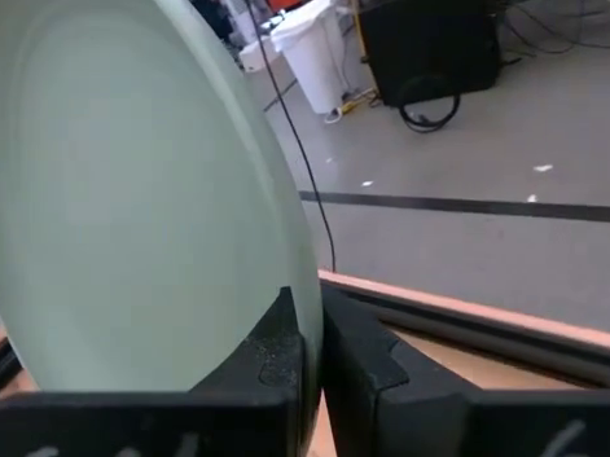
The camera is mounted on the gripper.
From where this photo was taken, how far away is the surface at x=588, y=153, in cm? Number only.
162.9
What's the camera depth reading for the surface at x=466, y=392, in cm? Number only.
4.2
Is the surface at x=400, y=374 at a shallower depth than the surface at x=553, y=194? Answer yes or no.
Yes
whether the surface at x=560, y=17 is farther from the viewer than the surface at x=534, y=433
Answer yes or no.
Yes
What's the distance between the surface at x=553, y=194 and the surface at x=400, y=374, in cm? Number only.
171.8
What's the range from the camera to the surface at x=31, y=335, in cm? Number only.
18.5
